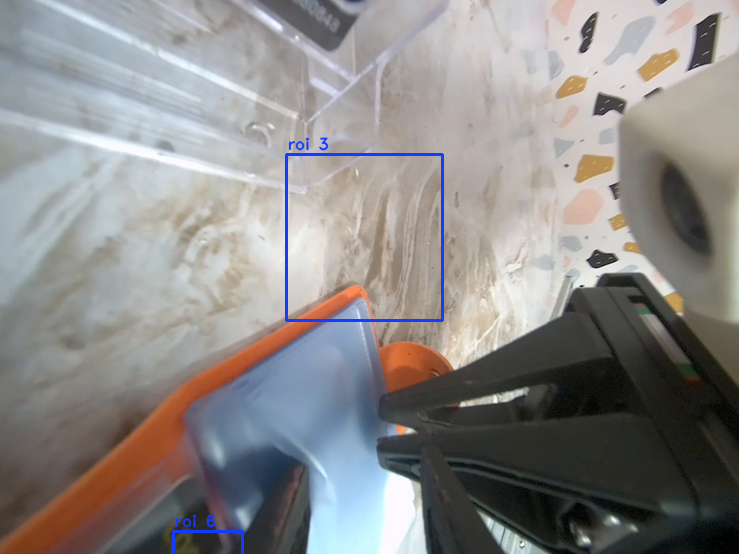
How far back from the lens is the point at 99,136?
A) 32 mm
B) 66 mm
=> B
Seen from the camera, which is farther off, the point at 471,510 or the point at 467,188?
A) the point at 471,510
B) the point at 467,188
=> B
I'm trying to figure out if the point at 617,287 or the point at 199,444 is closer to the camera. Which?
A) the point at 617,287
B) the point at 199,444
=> B
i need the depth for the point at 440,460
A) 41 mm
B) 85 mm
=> B
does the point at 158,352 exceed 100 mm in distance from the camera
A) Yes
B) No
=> B
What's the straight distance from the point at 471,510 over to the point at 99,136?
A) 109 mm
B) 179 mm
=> A
